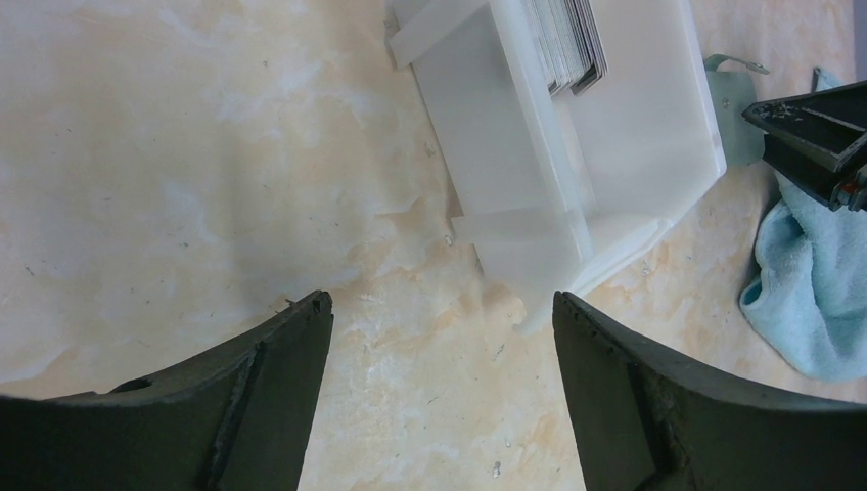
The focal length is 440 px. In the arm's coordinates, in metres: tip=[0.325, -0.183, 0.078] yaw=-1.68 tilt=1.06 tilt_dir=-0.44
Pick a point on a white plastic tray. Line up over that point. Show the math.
White plastic tray: pixel (534, 169)
Spot straight below the gripper: (370, 298)
Error right in the picture ≈ 0.041 m
Error up in the picture ≈ 0.052 m
Picture right, in the arm's axes = (cos(yaw), sin(yaw)) = (cos(-1.68), sin(-1.68)) = (-0.109, -0.994)
Picture up, in the arm's axes = (-sin(yaw), cos(yaw)) = (0.994, -0.109)
Move = error right × picture right + error up × picture up = 0.041 × (-0.109, -0.994) + 0.052 × (0.994, -0.109) = (0.047, -0.046) m
Target = tip + move = (0.325, -0.183) + (0.047, -0.046) = (0.372, -0.229) m
Distance to move = √(0.047² + (-0.046)²) = 0.066 m
Lined up before moving (within 0.02 m)? 0.066 ≥ 0.02, so no
